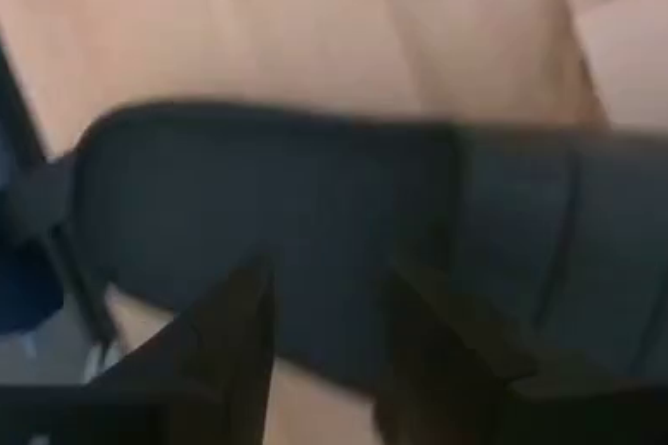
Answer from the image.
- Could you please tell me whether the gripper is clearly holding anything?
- The dark gripper fingers are in front of a large dark object, but the photo is too blurry to tell whether they are holding or touching it.
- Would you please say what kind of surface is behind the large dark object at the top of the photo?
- The large dark object is in front of a light tan surface that looks like wood.
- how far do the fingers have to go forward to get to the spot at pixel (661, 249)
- 18 mm
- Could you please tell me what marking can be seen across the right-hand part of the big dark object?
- Dark bands or seams run across the right-hand part of it.
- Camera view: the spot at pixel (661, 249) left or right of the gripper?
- right
